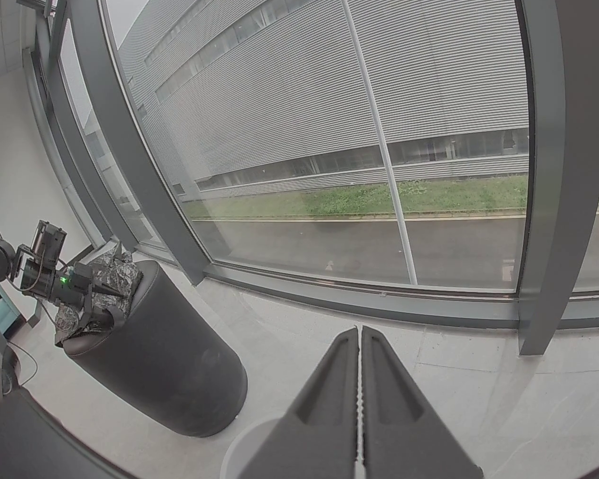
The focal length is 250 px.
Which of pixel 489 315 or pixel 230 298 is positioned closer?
pixel 489 315

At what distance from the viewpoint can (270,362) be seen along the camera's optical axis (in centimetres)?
79.4

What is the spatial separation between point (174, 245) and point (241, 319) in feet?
1.760

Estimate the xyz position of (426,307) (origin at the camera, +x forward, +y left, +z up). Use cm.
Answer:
(66.1, -36.3, -21.2)

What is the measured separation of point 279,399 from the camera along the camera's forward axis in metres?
0.671

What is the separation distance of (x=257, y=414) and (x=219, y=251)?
81.8 centimetres

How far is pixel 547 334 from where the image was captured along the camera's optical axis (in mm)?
360

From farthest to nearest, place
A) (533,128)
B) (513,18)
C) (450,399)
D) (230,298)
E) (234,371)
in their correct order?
(230,298), (234,371), (450,399), (533,128), (513,18)

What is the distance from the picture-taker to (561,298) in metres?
0.295

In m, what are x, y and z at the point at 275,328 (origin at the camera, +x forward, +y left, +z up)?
(0.908, 0.095, -0.324)

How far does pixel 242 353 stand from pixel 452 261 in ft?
2.496

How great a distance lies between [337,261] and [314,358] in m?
0.322

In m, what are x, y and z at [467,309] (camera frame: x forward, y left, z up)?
(0.587, -0.457, -0.215)

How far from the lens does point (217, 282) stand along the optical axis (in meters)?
1.314

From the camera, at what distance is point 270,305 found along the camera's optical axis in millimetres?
1019

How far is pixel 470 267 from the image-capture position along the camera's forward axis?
1.883 ft

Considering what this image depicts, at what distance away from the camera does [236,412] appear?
675 mm

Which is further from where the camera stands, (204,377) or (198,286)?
(198,286)

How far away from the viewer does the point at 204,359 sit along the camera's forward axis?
61.3 centimetres

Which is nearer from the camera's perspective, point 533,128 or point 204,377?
point 533,128

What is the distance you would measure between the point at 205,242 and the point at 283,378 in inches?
32.94

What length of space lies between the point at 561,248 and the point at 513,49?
0.349 m

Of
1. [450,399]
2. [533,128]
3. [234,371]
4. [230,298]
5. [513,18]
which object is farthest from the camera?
[230,298]
